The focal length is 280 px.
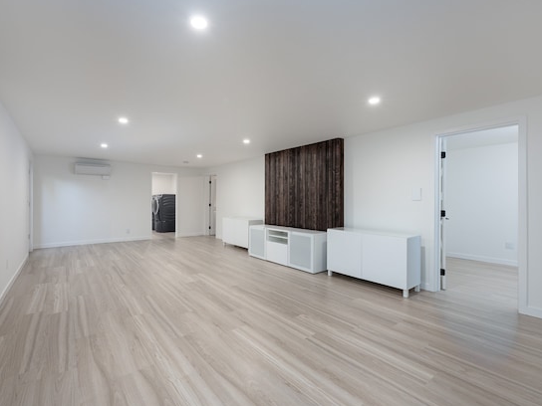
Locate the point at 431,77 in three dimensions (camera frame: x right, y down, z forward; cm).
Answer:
(139, -109, 240)

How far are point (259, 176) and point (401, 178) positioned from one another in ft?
11.9

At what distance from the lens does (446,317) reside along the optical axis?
9.30 feet

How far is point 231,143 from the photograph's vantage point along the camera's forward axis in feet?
17.2

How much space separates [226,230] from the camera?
6976 mm

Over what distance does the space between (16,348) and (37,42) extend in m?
2.31

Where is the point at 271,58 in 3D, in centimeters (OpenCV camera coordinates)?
(0, -110, 208)

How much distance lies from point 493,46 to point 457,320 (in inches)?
95.9

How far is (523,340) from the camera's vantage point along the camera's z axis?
2385 mm

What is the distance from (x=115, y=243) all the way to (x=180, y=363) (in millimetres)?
6366

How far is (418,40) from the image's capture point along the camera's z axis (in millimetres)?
1853

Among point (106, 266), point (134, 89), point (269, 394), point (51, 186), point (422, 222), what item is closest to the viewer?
point (269, 394)

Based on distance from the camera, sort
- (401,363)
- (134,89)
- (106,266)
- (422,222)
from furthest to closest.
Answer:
(106,266) > (422,222) > (134,89) > (401,363)

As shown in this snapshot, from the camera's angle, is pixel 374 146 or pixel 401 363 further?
pixel 374 146

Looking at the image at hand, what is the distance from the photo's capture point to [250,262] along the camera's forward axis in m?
5.26

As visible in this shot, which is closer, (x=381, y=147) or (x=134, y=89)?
(x=134, y=89)

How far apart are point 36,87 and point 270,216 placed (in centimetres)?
433

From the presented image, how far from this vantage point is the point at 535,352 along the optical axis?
2197 millimetres

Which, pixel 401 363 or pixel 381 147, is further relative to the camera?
pixel 381 147

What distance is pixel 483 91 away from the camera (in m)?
2.71

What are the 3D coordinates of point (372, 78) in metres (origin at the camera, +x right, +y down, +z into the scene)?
(0.88, -1.09, 2.41)

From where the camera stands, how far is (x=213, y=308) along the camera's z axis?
2977 millimetres

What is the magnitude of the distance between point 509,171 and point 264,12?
5802 mm
